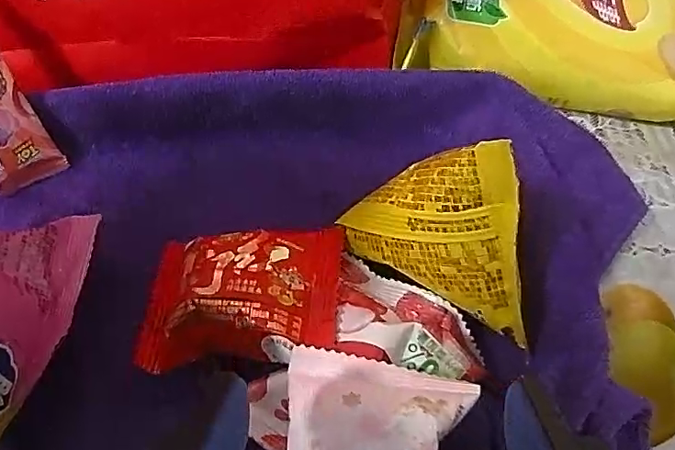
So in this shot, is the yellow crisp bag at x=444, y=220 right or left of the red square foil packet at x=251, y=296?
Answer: right
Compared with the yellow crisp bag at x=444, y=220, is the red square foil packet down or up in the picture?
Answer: down
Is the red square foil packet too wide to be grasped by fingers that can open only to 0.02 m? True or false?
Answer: true
